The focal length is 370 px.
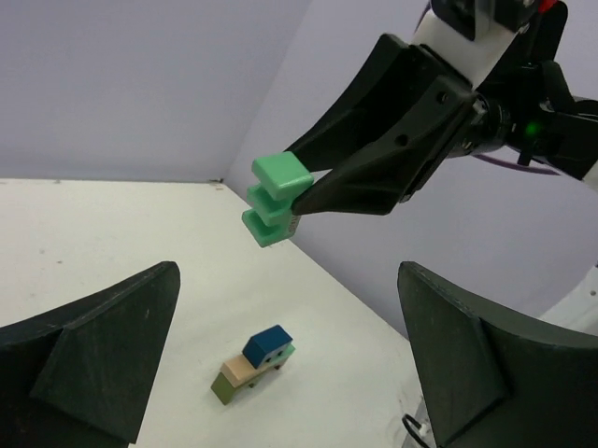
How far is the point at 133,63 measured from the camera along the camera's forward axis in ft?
2.13

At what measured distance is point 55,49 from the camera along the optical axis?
549 mm

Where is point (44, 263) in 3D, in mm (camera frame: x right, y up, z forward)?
(-327, -46, 452)

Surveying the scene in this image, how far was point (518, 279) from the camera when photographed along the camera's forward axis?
2.394ft

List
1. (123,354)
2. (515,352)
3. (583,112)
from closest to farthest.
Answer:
(515,352), (123,354), (583,112)

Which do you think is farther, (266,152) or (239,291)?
(266,152)

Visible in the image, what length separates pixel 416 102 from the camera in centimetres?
24.3

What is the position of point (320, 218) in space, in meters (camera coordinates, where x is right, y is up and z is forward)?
(0.039, 0.021, 0.931)

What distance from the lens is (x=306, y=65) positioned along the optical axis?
0.90 metres

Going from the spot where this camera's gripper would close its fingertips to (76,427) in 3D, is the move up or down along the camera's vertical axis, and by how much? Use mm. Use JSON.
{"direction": "down", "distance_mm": 23}

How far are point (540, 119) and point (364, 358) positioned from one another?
490mm

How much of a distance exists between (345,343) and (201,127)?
588 mm

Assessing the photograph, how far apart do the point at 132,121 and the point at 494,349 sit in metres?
0.79

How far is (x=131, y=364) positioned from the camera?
0.360ft

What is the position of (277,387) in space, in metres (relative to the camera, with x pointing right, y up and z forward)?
(-0.038, -0.219, 0.492)

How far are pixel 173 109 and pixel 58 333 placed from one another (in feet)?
2.57

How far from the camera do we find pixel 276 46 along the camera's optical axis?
0.89m

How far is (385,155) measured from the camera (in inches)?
9.40

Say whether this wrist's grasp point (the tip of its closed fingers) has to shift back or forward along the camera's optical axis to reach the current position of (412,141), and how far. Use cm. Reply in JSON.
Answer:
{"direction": "forward", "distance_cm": 8.3}

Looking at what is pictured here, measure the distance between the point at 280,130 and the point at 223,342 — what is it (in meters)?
0.61

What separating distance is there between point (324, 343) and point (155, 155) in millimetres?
547

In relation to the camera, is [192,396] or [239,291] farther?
[239,291]

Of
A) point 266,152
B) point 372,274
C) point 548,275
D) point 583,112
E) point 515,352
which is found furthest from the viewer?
point 266,152

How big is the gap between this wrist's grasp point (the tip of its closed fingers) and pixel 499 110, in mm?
230

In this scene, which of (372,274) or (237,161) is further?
(237,161)

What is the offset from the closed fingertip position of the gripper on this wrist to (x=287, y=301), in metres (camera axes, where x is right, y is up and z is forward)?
(-0.024, -0.113, 0.519)

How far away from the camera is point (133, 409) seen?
11.1 cm
